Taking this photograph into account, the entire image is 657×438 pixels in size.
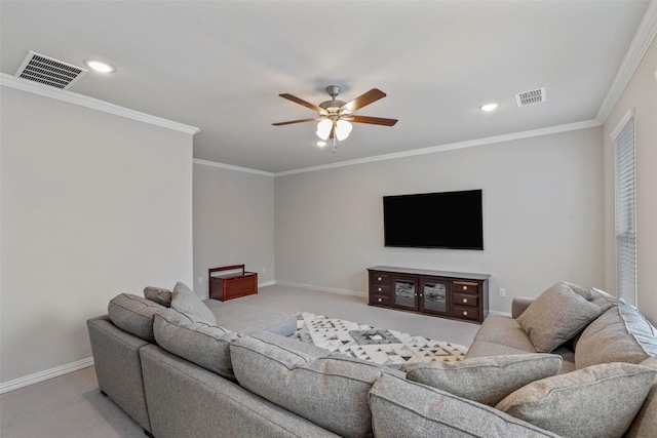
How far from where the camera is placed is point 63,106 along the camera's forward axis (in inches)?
114

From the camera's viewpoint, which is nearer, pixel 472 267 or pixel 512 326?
pixel 512 326

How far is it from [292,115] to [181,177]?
1575mm

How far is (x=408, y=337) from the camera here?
3.62 metres

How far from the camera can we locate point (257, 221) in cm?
672

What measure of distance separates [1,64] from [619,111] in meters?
5.22

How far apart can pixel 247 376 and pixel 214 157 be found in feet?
15.6

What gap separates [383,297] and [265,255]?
3.01m

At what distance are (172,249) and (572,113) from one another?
4.85 m

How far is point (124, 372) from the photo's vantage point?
2041 mm

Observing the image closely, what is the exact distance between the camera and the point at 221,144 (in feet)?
15.0

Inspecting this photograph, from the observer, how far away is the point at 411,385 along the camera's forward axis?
98cm

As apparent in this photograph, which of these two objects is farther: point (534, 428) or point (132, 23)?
point (132, 23)

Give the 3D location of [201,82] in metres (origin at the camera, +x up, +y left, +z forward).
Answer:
(1.17, 1.08, 2.66)

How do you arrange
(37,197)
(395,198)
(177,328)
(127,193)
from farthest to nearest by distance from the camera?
1. (395,198)
2. (127,193)
3. (37,197)
4. (177,328)

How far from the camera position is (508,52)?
2223mm

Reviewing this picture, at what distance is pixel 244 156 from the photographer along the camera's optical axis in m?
5.36

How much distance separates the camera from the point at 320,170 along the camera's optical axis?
632 cm

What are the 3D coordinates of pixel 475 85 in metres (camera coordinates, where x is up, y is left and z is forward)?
(1.18, -1.30, 2.74)

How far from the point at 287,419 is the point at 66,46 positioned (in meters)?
2.72

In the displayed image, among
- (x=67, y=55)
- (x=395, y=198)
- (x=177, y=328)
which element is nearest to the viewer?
(x=177, y=328)

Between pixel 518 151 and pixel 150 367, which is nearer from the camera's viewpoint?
pixel 150 367

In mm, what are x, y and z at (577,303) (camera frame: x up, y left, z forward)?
(-569, -1682, 2102)
